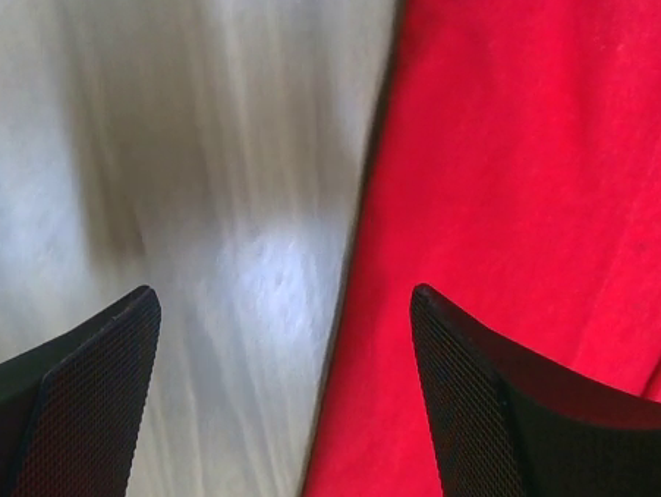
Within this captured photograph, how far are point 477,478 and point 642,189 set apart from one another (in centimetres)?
14.1

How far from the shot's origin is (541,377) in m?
0.088

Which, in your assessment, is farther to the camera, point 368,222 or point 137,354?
point 368,222

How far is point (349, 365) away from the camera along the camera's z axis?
0.642 ft

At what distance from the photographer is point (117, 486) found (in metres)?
0.115

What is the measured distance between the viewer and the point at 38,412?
8.2 centimetres

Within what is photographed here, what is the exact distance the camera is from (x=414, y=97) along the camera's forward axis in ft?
0.520

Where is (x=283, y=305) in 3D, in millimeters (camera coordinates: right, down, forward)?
(-15, 18, 180)

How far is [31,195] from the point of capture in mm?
144

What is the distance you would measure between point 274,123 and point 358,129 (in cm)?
2.4

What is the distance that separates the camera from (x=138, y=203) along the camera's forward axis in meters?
0.153

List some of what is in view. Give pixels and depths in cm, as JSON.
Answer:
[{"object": "red cloth", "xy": [565, 87], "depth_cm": 17.0}]

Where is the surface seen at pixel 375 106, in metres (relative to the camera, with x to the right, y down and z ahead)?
(0.012, -0.039, 0.159)

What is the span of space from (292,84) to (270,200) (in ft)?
0.108

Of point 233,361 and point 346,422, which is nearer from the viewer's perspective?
point 233,361

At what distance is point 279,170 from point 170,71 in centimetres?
3.9

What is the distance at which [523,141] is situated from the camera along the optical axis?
17.4cm

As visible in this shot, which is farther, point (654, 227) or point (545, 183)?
point (654, 227)
